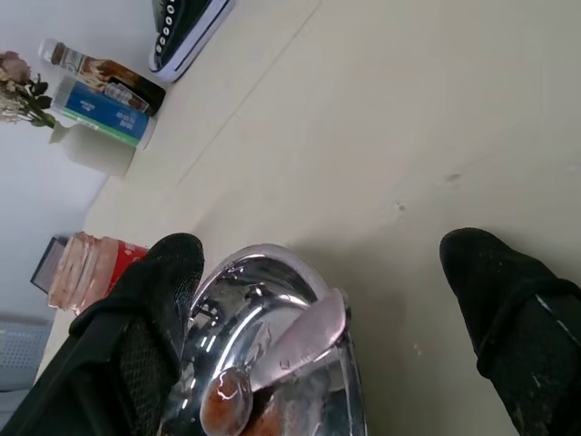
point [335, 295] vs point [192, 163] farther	point [192, 163]
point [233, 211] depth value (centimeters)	25
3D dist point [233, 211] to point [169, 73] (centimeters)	41
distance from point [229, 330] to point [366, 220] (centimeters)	9
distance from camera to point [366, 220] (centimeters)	15
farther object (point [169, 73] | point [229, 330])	point [169, 73]
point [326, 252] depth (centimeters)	16
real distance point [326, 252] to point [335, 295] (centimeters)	7
